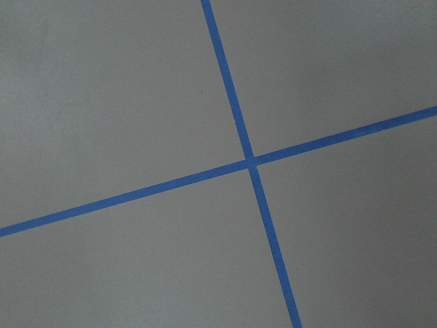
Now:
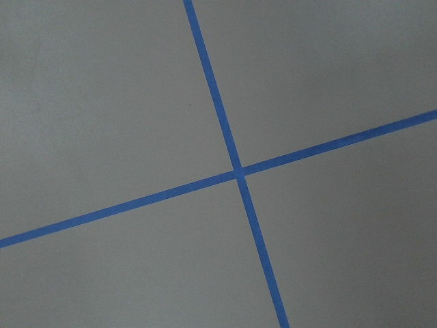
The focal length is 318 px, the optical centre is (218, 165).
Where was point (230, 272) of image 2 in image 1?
[240, 264]
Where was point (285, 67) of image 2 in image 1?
[300, 54]
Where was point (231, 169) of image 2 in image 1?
[243, 158]
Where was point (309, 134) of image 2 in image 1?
[325, 123]
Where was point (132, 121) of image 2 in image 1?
[141, 108]
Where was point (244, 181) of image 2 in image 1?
[256, 171]
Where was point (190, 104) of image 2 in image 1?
[201, 91]
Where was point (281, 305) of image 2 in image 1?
[292, 299]
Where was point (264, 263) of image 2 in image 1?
[275, 256]
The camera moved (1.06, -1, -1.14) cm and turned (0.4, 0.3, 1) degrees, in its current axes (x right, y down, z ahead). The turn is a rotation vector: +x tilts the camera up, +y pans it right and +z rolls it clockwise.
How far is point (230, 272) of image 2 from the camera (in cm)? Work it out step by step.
In image 1: (240, 264)
Lens distortion: small
Without the rotation = (240, 264) rotated by (-0.4, -0.3, -1) degrees = (240, 266)
Shift in x = 240 - 230 = 10 px
Pixels from centre = 240 - 218 = 22 px
Depth = (focal length × move right - pixels from centre × move ahead) / shift = (318 × 1.06 - 22 × (-1.14)) / 10 = (337.08 - (-25.08)) / 10 = 362.16 / 10 = 36.2 cm
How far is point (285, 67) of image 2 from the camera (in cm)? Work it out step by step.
In image 1: (300, 54)
Lens distortion: small
Without the rotation = (300, 54) rotated by (-0.4, -0.3, -1) degrees = (296, 55)
Shift in y = 55 - 67 = -12 px
Pixels from centre = 55 - 165 = -110 px
Depth = (focal length × move down - pixels from centre × move ahead) / shift = (318 × (-1) - (-110) × (-1.14)) / (-12) = (-318 - 125.4) / (-12) = -443.4 / (-12) = 36.9 cm
